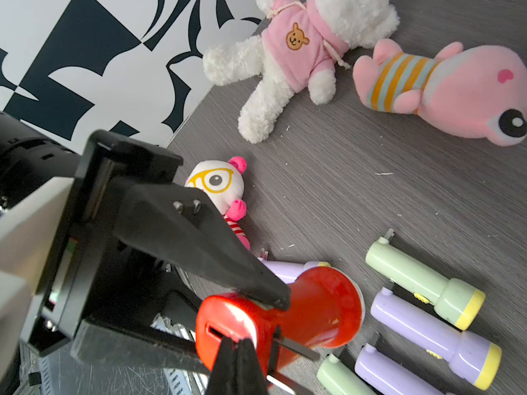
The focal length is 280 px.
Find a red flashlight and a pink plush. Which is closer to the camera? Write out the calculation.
Red flashlight: at (322, 318), depth ≈ 13.7 cm
Pink plush: at (470, 90), depth ≈ 30.3 cm
Depths: 13.7 < 30.3
Closer to the camera: red flashlight
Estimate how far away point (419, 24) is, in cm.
44.4
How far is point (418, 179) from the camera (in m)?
0.387
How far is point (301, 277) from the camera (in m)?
0.163
